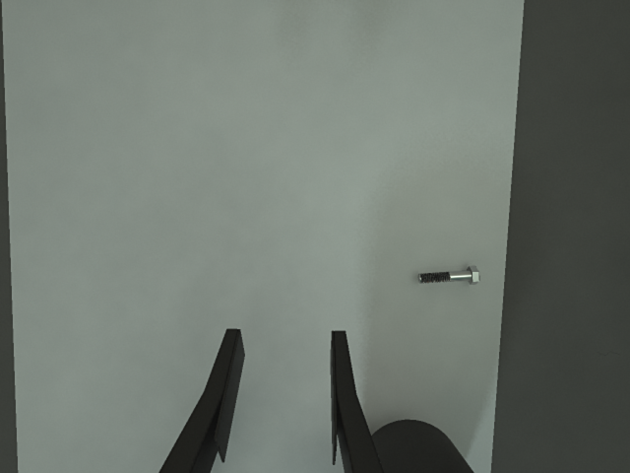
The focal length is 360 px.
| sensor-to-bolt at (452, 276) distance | 204 millimeters. |
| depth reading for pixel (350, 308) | 217 millimeters. |
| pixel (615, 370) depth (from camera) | 211 millimeters. |
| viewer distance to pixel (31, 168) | 224 millimeters. |
